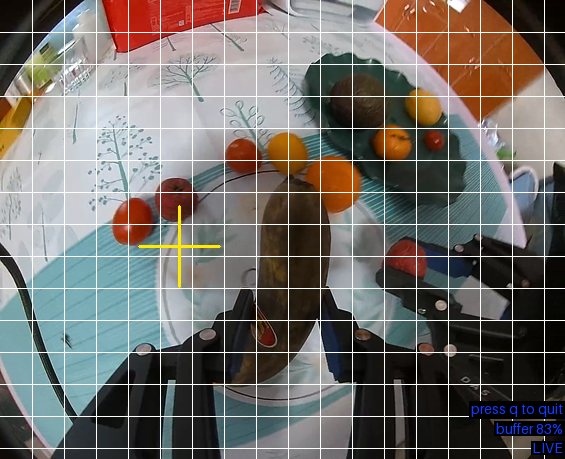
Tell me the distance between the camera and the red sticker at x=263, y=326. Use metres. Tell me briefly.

0.100 m or so.

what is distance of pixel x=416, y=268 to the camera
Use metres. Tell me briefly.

Looks like 0.116 m.

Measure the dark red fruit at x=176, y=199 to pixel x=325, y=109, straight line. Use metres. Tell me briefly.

0.156 m or so.

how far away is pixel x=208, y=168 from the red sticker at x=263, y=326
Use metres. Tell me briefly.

About 0.135 m.

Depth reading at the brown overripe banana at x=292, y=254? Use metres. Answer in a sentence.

Its depth is about 0.088 m.

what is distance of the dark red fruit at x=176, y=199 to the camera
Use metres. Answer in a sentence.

It's 0.136 m away.

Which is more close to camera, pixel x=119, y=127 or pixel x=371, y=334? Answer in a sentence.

Pixel x=371, y=334 is nearer.

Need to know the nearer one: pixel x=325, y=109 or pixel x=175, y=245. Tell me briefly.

Should be pixel x=175, y=245.

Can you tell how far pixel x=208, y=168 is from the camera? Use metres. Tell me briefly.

Estimated at 0.171 m.

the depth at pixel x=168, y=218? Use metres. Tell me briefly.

Depth: 0.140 m.

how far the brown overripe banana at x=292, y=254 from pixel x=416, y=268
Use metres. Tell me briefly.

approx 0.085 m

